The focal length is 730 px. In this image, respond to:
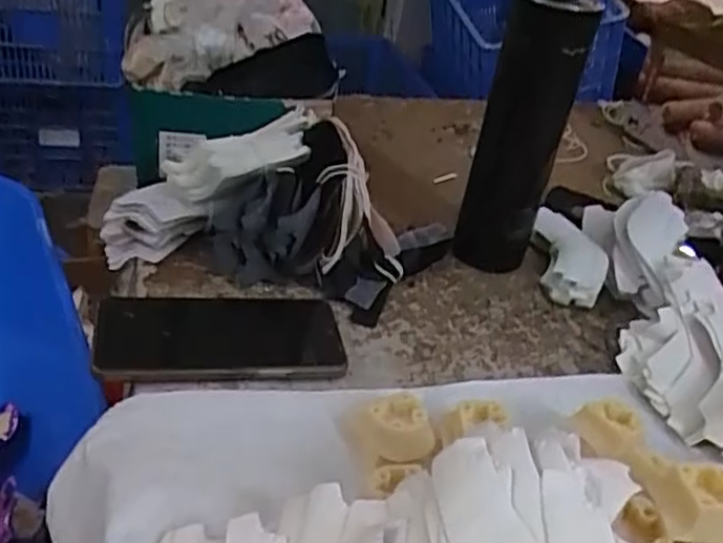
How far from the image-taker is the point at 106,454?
0.408 metres

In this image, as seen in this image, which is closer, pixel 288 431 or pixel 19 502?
pixel 288 431

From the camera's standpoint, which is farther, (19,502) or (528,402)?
(19,502)

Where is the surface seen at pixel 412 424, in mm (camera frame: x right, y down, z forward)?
(29, 88, 422)

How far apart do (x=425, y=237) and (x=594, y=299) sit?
0.147 meters

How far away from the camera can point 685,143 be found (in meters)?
0.865

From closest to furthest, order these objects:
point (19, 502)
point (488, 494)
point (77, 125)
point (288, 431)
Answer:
point (488, 494), point (288, 431), point (19, 502), point (77, 125)

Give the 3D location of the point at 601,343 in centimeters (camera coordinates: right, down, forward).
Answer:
(18.7, 5.6, 57.7)

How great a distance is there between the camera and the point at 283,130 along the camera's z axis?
0.622 metres

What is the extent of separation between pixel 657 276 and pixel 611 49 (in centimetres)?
205.5

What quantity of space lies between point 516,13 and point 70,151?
1500 millimetres

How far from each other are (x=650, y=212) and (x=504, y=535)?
44.8cm

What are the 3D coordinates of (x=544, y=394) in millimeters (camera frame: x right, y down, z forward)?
(123, 82, 499)

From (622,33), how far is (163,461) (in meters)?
2.437

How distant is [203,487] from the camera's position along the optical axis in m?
0.397

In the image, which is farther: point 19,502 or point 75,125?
point 75,125

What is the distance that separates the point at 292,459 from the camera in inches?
16.31

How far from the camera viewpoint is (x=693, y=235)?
2.296 feet

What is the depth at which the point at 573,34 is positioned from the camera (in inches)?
21.26

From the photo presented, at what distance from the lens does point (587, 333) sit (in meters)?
0.587

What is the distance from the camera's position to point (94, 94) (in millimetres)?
1747

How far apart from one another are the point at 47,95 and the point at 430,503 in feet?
5.624

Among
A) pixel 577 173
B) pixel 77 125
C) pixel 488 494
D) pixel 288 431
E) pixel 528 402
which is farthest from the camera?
pixel 77 125
